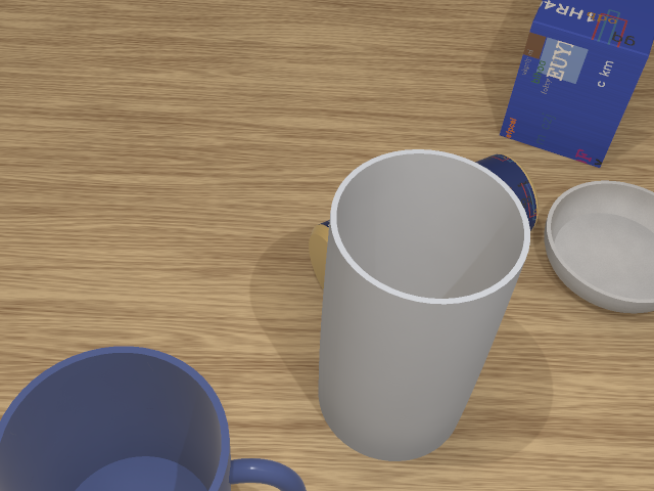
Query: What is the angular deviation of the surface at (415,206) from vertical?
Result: around 0°
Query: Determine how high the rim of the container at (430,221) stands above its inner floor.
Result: around 0.14 m
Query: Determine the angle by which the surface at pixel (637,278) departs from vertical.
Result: around 90°
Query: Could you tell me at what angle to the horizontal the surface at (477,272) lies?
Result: around 90°
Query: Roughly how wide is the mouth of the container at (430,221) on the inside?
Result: around 0.08 m
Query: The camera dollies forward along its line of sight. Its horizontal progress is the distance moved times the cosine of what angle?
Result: around 51°
